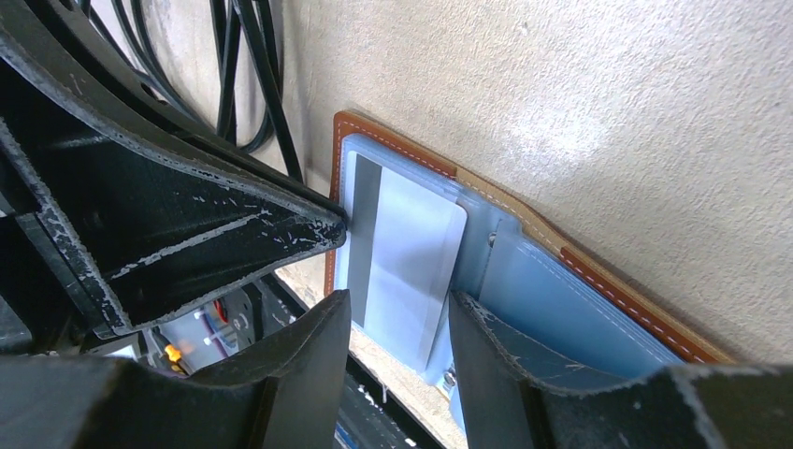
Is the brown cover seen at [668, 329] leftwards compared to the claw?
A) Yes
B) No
B) No
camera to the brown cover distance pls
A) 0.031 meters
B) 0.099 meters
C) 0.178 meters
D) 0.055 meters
B) 0.099 meters
